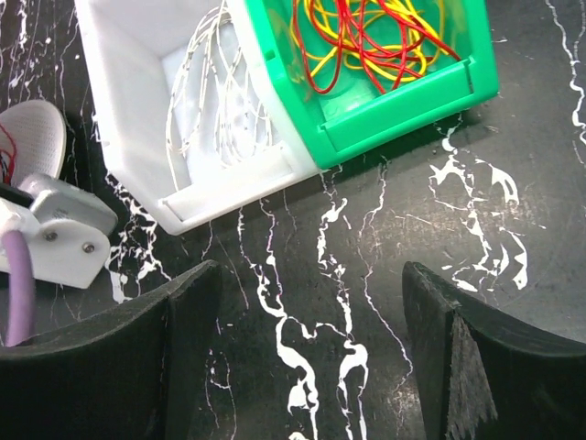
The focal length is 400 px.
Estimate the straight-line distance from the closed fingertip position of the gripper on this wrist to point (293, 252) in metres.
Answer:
0.142

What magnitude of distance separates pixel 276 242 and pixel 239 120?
102mm

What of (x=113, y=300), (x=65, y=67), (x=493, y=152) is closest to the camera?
(x=493, y=152)

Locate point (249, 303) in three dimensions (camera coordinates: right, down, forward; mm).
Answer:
(-31, 62, 298)

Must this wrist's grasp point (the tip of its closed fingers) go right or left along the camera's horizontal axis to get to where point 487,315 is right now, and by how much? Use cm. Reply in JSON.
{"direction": "right", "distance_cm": 3.9}

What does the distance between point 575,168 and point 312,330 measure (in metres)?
0.200

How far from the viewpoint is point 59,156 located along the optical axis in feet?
1.130

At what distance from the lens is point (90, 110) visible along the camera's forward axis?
39.1 centimetres

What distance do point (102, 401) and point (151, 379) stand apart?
2.0 centimetres

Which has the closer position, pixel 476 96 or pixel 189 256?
pixel 476 96

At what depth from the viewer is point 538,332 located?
3.05 inches

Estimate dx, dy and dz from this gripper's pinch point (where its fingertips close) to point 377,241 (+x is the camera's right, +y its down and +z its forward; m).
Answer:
(0.052, -0.004, 0.120)

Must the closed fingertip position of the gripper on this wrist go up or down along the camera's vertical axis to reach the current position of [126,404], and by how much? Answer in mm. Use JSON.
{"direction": "down", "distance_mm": 18}

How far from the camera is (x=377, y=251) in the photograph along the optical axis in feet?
0.879

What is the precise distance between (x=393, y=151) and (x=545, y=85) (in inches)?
4.18

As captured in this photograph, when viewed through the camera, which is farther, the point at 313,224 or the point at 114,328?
the point at 313,224

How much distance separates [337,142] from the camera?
0.816 feet

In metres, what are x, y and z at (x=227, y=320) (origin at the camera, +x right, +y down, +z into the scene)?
(-0.048, 0.075, 0.303)

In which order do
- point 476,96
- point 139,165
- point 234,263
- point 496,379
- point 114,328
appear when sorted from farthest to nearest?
point 234,263 > point 139,165 > point 476,96 > point 114,328 > point 496,379

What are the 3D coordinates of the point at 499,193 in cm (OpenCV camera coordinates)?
(13.3, -1.7, 24.4)

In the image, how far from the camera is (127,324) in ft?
0.290

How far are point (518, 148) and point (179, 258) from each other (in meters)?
0.261

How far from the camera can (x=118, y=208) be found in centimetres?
35.9

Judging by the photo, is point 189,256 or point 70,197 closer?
point 70,197

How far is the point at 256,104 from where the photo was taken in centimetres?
31.5

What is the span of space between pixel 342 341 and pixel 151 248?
6.93 inches

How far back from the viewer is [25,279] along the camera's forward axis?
0.580 feet
